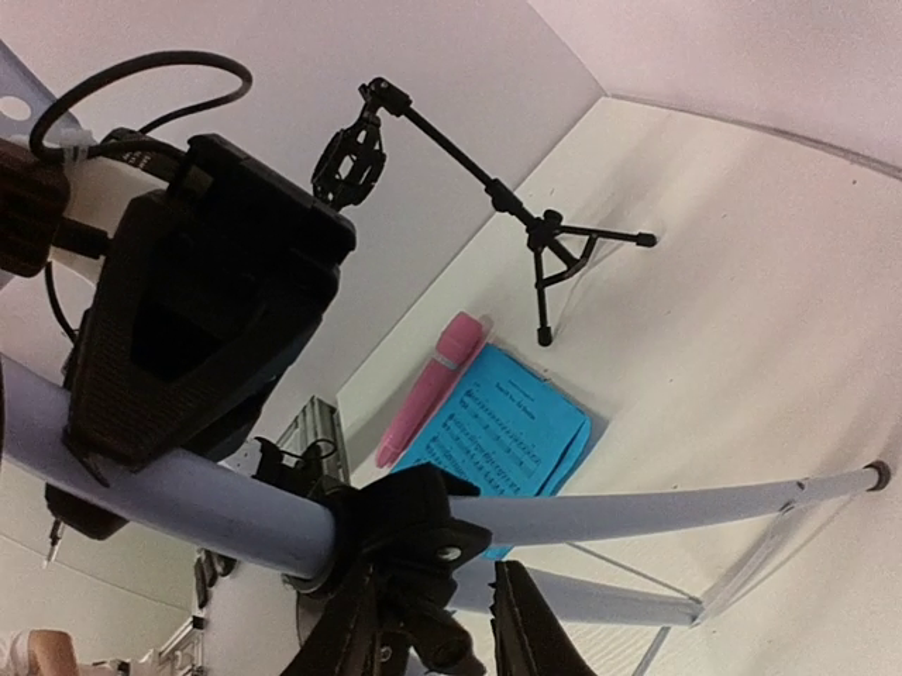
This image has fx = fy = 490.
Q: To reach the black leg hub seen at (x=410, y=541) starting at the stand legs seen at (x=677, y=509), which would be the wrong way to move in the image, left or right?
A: Right
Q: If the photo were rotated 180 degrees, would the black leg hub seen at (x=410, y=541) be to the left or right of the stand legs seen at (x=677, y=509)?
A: Right
